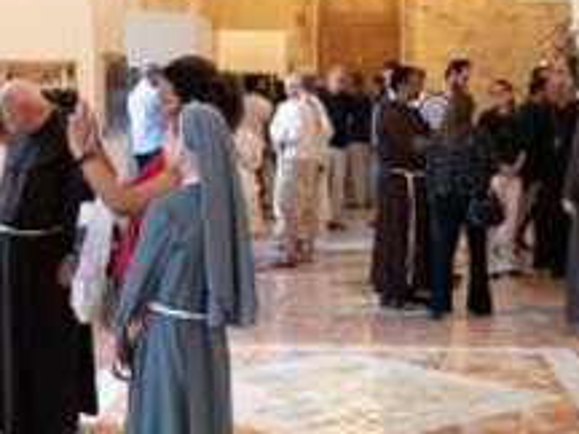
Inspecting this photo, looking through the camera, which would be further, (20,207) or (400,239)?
(400,239)

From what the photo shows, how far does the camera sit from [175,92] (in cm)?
446

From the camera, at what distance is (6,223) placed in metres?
6.37

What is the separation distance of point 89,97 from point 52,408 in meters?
3.18

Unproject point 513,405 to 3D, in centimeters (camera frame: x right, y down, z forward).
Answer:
(104, 88, 738)

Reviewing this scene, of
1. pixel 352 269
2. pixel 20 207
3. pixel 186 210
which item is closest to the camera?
pixel 186 210

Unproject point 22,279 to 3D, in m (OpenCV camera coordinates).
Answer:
(-1.08, 0.26, 6.34)

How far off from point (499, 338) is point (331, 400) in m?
2.05

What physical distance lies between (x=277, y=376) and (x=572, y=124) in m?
3.94

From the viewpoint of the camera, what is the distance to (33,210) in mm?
6348

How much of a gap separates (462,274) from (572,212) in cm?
304

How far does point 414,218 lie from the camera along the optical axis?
34.0ft

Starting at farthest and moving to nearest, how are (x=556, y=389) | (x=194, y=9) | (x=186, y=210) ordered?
(x=194, y=9) → (x=556, y=389) → (x=186, y=210)

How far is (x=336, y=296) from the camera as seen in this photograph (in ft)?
36.6

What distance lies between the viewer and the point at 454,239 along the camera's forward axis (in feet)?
32.7

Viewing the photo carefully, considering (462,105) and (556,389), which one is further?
(462,105)

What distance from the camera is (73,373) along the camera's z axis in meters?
6.63

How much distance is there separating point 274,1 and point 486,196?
48.2 feet

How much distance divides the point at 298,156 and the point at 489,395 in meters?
5.52

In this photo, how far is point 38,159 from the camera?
631cm

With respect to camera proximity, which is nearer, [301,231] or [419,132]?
[419,132]

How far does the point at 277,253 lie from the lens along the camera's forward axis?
13.7 m

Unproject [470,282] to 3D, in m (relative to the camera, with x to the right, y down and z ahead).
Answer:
(1.17, 0.42, 10.21)
